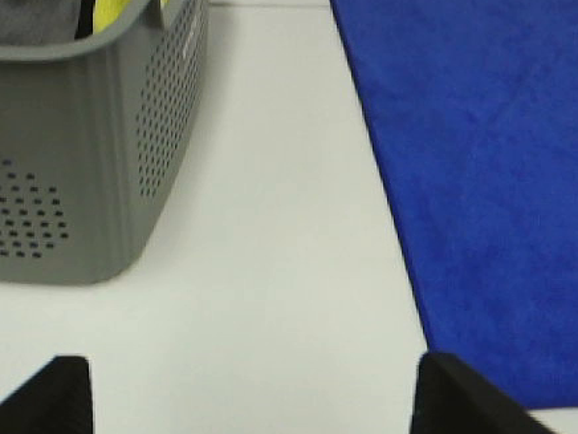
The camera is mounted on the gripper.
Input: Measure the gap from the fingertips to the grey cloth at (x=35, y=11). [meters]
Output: ~0.427 m
